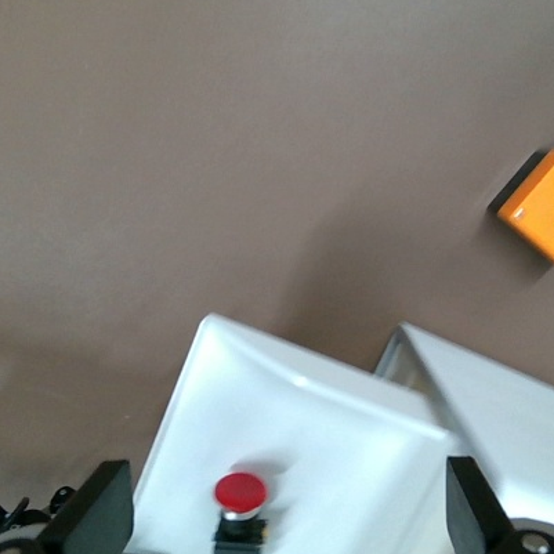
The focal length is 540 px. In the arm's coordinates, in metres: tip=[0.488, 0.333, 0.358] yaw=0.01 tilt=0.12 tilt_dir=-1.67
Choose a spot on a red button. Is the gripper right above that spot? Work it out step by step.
Red button: pixel (242, 492)
Spot straight below the gripper: (313, 246)
Gap right in the picture: about -0.048 m
Gap up in the picture: about -0.142 m
Picture right, in the arm's axes = (cos(yaw), sin(yaw)) = (cos(0.01), sin(0.01)) = (1.000, 0.010)
Picture up, in the arm's axes = (-sin(yaw), cos(yaw)) = (-0.010, 1.000)
Move = gap right * picture right + gap up * picture up = -0.048 * (1.000, 0.010) + (-0.142) * (-0.010, 1.000) = (-0.047, -0.142) m
Goal = tip + move = (0.488, 0.333) + (-0.047, -0.142) = (0.441, 0.191) m
Length of the move = sqrt((-0.047)^2 + (-0.142)^2) = 0.150 m
Lined up (within 0.02 m)? 0.150 >= 0.02, so no
